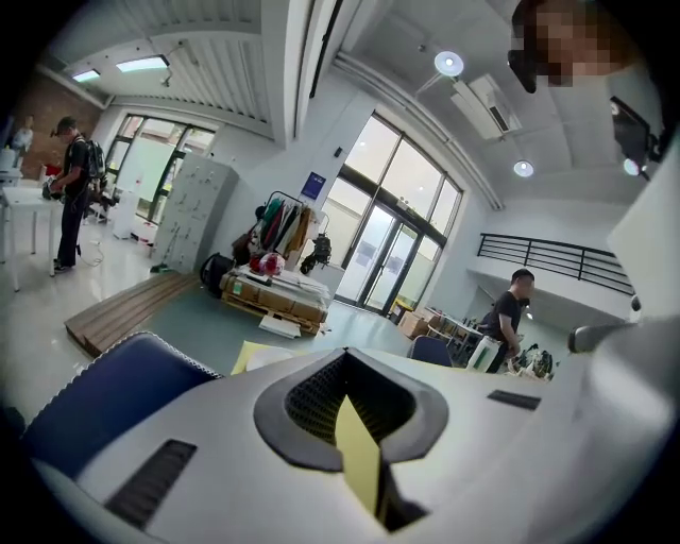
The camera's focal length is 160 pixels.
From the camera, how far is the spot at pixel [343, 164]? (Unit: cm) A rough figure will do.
286 cm, roughly.
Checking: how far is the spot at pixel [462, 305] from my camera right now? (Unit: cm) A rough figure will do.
Looks like 448 cm.
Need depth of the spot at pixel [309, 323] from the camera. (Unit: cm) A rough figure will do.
About 182 cm.
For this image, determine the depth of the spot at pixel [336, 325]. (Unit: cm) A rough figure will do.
Close to 236 cm.
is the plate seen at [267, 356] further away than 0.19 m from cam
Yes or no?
Yes.
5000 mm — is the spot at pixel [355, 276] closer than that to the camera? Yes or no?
Yes.
